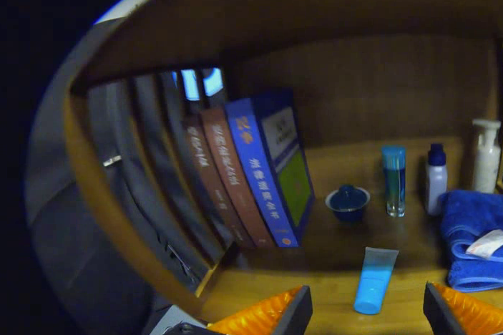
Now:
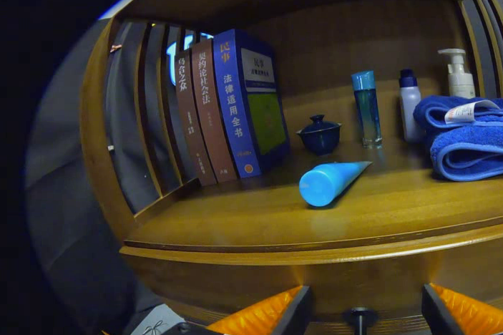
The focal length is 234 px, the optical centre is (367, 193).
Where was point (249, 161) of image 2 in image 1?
[286, 236]
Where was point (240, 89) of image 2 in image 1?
[269, 170]
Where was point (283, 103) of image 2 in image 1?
[307, 156]
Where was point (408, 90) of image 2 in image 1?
[437, 170]
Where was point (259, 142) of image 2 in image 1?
[292, 216]
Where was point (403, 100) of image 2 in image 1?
[430, 177]
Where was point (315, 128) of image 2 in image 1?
[345, 203]
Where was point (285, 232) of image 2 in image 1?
out of view
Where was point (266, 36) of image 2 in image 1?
[283, 75]
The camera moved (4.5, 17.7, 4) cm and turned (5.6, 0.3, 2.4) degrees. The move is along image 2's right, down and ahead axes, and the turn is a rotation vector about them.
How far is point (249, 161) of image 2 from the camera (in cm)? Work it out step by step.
Match in image 1: (286, 236)
Lens distortion: too large to triangulate
Depth ≈ 31.7 cm
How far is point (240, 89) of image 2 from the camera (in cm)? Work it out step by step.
Match in image 1: (269, 170)
Lens distortion: too large to triangulate
Depth ≈ 26.9 cm
